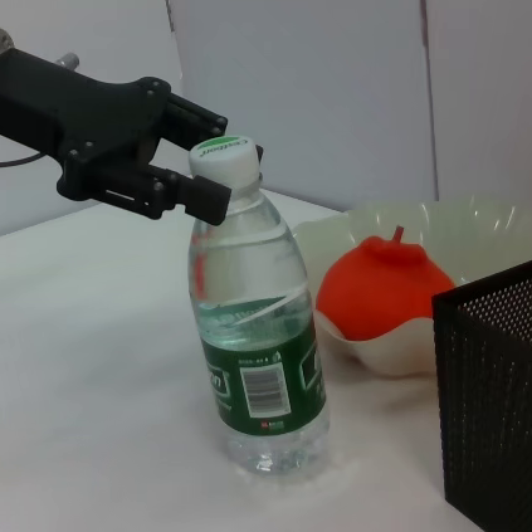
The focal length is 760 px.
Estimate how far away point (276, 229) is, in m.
0.38
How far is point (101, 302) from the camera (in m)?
0.67
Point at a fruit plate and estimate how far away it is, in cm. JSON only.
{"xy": [476, 237], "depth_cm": 56.9}
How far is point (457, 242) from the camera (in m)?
0.58
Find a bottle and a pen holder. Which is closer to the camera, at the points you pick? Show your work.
Bottle: pixel (249, 289), depth ≈ 37.6 cm
Pen holder: pixel (481, 350), depth ≈ 31.1 cm
Comparison: 31.1 < 37.6
Answer: pen holder
